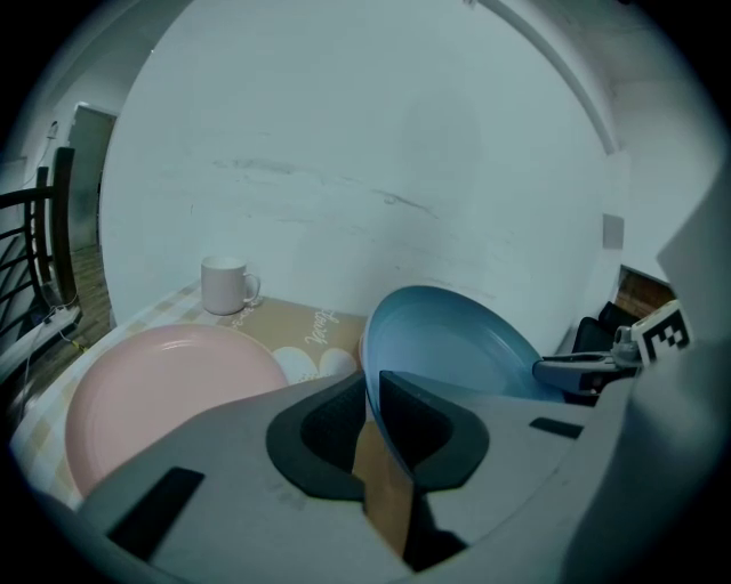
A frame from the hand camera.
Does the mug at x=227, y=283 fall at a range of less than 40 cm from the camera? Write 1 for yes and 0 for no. 1
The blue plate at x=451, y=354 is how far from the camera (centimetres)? 17.2 cm
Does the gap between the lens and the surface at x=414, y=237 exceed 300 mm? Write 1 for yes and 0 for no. 1
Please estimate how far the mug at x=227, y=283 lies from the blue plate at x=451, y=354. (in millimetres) 349 mm
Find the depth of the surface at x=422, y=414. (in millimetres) 68 mm
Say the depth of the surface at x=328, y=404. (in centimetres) 7.1 cm
